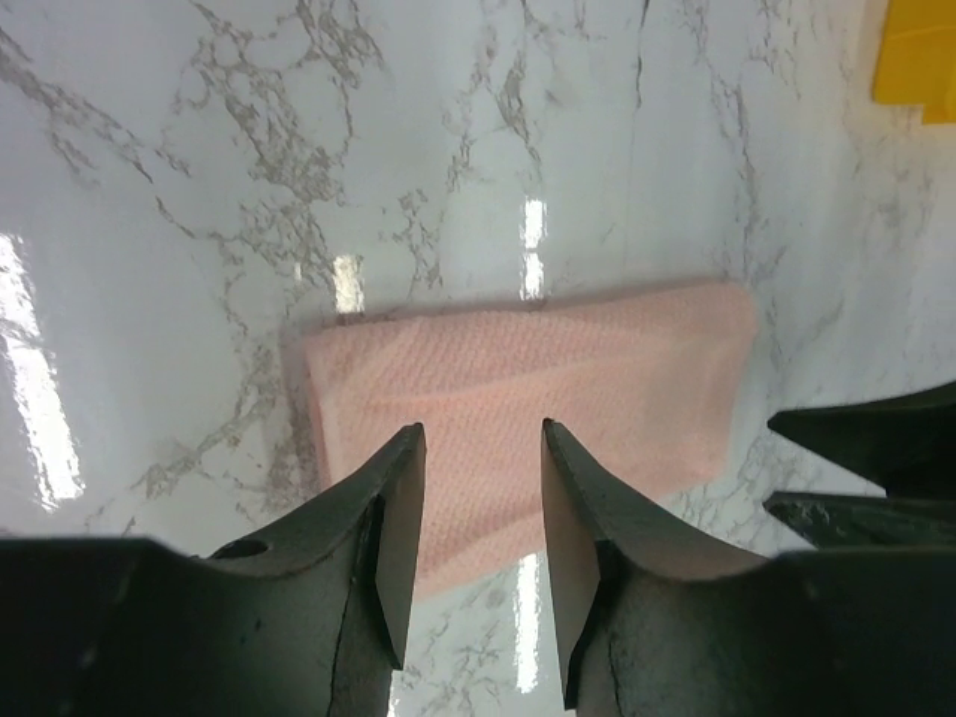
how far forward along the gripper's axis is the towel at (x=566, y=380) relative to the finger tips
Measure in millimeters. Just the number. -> 101
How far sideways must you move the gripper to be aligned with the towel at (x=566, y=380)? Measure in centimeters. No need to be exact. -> 4 to the right
